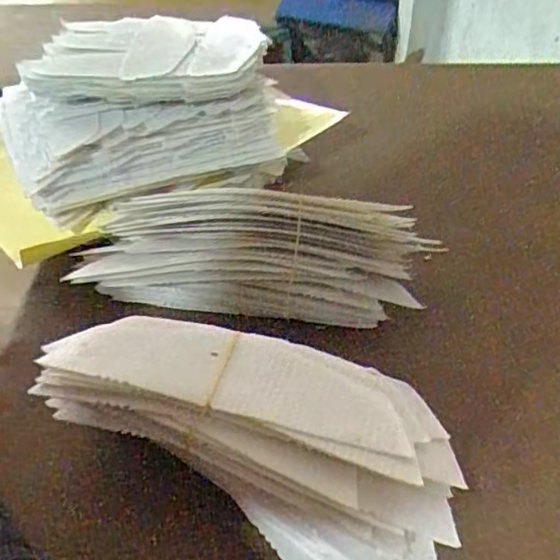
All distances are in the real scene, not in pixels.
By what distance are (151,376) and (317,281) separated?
0.475ft

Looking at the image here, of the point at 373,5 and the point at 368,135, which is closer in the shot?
the point at 368,135

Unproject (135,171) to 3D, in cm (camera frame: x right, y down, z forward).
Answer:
(-10.8, -8.1, 45.1)

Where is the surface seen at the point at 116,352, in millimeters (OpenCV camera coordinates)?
(-85, 38, 316)

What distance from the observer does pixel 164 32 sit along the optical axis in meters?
0.51

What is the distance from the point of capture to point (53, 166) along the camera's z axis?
1.422 feet

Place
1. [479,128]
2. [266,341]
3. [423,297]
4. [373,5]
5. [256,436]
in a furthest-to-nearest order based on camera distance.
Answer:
[373,5], [479,128], [423,297], [266,341], [256,436]

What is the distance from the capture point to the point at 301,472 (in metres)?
0.28

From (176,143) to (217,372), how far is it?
21.7cm

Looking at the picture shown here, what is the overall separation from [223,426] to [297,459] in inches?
1.50

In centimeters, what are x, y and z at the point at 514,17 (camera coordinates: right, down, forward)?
(47.6, -53.3, 122.0)

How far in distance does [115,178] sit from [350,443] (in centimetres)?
27.3

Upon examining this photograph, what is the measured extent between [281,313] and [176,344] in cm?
11.4

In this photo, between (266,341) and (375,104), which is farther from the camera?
(375,104)

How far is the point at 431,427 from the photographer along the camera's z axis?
11.66 inches

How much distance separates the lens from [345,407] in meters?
0.29

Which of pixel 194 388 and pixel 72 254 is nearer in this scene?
pixel 194 388

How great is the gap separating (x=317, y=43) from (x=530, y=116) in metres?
1.25

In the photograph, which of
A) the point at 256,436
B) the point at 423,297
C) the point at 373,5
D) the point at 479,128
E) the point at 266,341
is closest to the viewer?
the point at 256,436

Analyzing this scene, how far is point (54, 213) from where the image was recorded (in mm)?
443

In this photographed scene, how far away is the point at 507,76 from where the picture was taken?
0.68 meters

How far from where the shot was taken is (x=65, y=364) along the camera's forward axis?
312 mm

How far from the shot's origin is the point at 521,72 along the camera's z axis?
0.68 m
